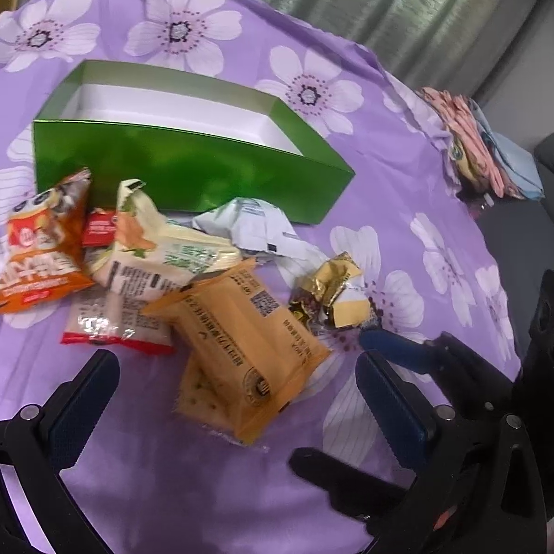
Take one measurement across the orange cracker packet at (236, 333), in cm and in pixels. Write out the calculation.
Actual span ~ 8.0 cm
Edges: (198, 282), (288, 402)
Apparent span = sqrt((288 - 198)**2 + (402 - 282)**2) = 150 px
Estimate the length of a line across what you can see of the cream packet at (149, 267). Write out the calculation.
Actual span ~ 5.4 cm
Edges: (129, 298), (178, 225)
Apparent span = sqrt((178 - 129)**2 + (298 - 225)**2) = 88 px
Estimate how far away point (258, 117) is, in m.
0.363
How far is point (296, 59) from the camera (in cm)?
45.7
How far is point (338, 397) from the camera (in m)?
0.189
